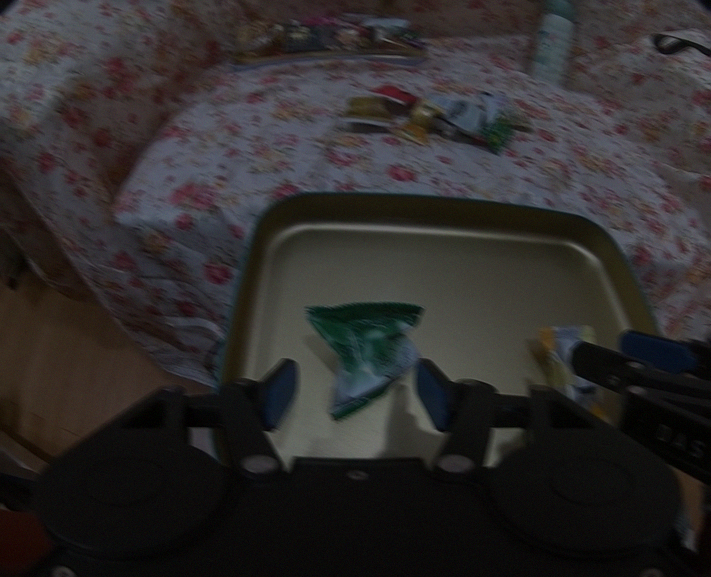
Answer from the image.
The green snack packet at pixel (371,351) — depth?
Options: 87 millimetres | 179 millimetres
179 millimetres
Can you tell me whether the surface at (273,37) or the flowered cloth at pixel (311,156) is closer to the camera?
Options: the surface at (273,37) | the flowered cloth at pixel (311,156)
the flowered cloth at pixel (311,156)
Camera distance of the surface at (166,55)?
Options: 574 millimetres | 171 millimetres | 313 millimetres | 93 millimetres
313 millimetres
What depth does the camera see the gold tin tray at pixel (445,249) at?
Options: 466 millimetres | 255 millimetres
255 millimetres
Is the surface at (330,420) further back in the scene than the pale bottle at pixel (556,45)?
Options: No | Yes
No
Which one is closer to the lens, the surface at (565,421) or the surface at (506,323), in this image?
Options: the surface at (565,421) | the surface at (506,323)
the surface at (565,421)
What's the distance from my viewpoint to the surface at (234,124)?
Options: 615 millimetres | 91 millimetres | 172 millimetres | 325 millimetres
325 millimetres
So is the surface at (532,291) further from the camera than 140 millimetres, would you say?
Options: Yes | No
Yes
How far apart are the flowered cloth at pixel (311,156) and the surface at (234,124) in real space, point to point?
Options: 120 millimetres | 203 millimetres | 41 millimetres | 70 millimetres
120 millimetres
